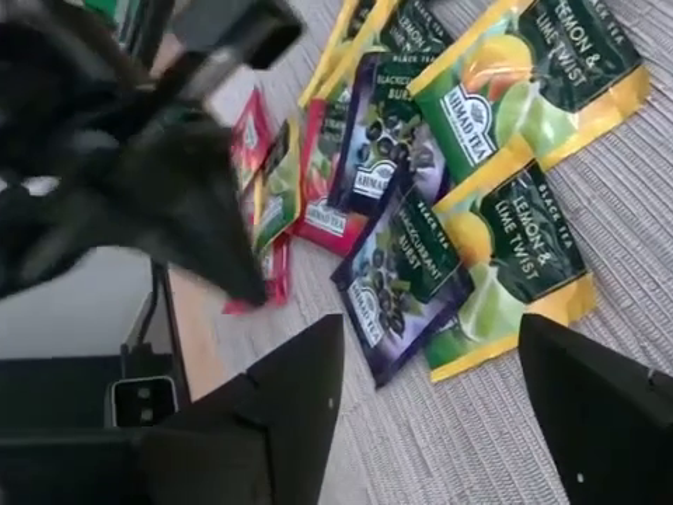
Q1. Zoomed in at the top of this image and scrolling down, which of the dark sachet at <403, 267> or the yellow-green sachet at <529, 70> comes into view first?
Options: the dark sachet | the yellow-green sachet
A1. the yellow-green sachet

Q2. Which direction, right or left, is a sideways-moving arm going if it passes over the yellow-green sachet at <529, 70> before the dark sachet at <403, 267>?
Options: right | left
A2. left

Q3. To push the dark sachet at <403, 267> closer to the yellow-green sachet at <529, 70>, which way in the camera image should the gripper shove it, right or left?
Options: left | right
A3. right

